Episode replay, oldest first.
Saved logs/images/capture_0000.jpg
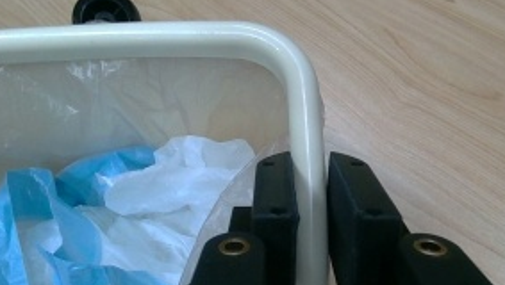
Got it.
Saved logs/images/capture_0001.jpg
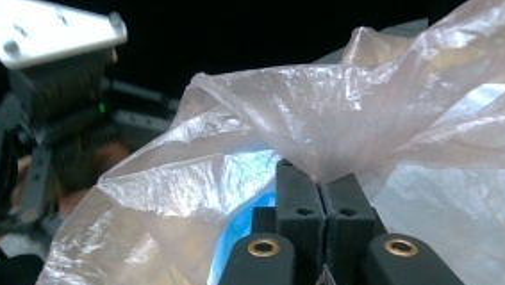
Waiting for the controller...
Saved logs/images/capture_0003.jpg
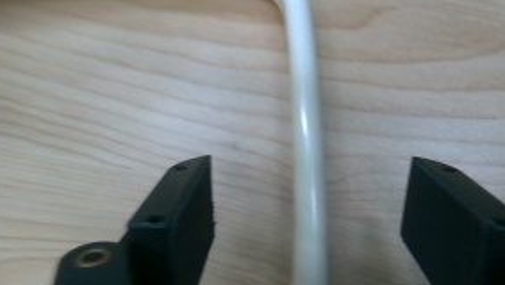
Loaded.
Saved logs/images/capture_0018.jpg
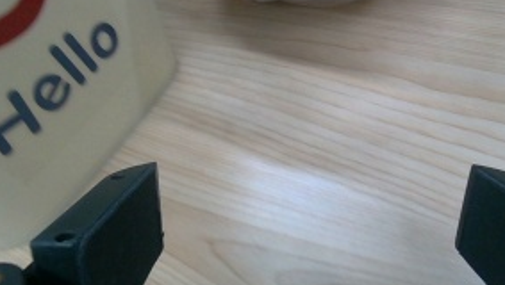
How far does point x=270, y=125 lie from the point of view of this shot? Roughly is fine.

190 mm

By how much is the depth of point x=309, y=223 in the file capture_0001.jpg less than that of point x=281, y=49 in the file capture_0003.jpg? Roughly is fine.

66 mm

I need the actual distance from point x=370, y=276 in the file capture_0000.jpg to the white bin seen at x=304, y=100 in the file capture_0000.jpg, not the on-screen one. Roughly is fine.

52 mm

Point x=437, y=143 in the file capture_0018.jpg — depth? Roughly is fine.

163 mm

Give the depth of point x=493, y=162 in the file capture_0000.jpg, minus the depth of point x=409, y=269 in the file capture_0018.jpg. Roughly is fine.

108 mm

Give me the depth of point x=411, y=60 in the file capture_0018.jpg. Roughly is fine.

197 mm

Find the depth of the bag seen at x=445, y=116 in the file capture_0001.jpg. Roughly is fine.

135 mm

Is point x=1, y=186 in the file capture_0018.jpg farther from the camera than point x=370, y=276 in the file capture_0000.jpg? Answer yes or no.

Yes

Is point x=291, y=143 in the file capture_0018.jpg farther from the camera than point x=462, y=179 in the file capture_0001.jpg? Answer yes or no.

Yes

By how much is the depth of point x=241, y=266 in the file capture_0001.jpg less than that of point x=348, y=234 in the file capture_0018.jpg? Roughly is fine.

76 mm

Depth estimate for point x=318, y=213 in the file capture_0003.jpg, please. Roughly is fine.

106 mm

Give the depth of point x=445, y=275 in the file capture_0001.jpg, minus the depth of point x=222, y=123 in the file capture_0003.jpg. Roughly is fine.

-73 mm

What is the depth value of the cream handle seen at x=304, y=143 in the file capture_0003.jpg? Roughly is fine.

124 mm

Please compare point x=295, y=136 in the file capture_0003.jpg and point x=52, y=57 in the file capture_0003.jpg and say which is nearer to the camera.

Point x=295, y=136 in the file capture_0003.jpg

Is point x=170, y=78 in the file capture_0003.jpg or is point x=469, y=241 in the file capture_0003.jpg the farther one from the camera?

Point x=170, y=78 in the file capture_0003.jpg

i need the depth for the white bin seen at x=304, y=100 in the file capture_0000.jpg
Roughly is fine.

110 mm

